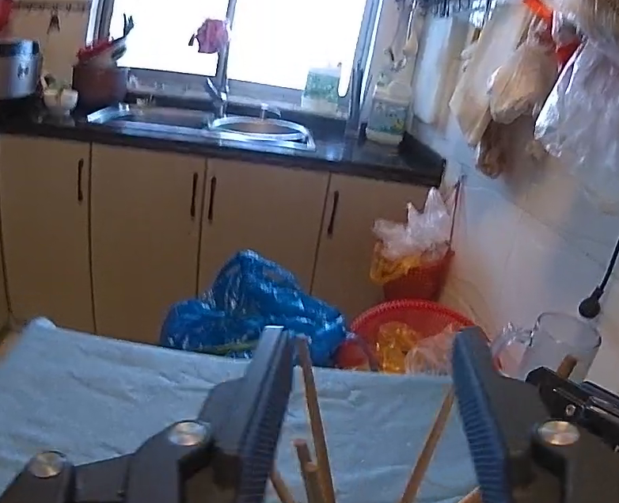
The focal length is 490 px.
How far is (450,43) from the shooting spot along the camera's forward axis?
1363mm

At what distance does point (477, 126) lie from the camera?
98.9 centimetres

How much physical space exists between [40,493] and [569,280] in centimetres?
85.7

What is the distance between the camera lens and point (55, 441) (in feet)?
1.316

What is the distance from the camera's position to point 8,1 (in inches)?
57.36

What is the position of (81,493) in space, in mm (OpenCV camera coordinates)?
(-45, 46, 77)

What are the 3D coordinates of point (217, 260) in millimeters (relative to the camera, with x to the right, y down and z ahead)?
(-285, 29, 1485)

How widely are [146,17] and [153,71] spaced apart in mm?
233

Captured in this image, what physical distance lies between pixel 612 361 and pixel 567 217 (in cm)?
28.5

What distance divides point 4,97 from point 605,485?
64.70 inches

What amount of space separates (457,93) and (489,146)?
0.800 ft

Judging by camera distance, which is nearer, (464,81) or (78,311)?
(464,81)

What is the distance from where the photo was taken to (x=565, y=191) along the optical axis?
2.603 ft

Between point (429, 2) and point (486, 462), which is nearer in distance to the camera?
point (486, 462)

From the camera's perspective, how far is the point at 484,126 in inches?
38.63

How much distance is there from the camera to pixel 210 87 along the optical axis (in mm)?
1707

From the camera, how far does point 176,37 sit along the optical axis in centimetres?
179.9

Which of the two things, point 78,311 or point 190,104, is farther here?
point 190,104

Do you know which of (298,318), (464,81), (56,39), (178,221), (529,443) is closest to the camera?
(529,443)

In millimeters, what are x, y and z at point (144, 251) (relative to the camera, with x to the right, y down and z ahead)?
(-516, 6, 1460)

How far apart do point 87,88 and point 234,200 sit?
0.723 meters

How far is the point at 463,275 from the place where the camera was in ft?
3.967

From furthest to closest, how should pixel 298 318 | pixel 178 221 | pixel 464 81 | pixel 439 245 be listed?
pixel 178 221, pixel 439 245, pixel 464 81, pixel 298 318
